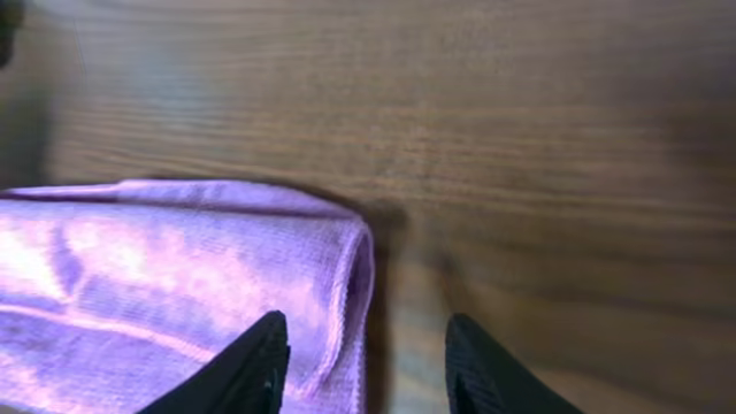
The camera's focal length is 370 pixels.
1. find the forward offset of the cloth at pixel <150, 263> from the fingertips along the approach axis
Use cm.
7.5
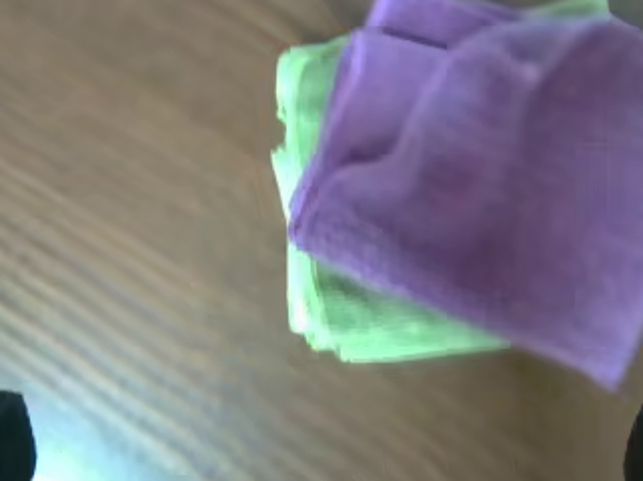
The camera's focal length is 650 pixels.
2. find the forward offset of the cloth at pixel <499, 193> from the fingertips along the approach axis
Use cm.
14.7
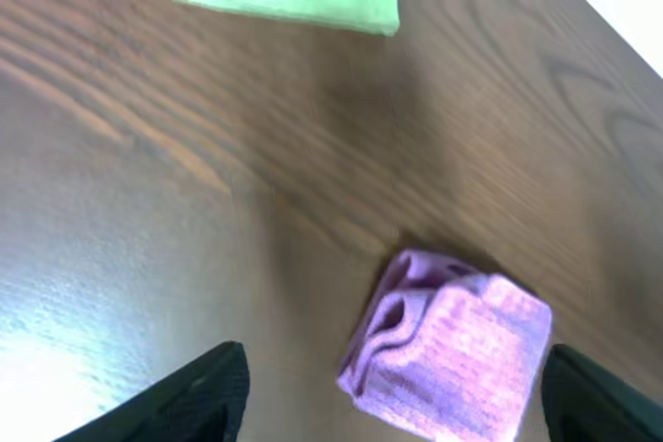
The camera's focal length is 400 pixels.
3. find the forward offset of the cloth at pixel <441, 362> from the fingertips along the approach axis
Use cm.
13.3
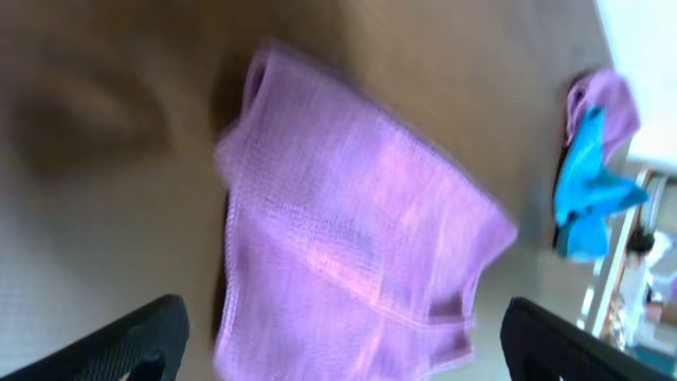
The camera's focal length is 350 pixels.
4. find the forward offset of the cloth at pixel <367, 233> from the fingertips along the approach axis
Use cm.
11.1
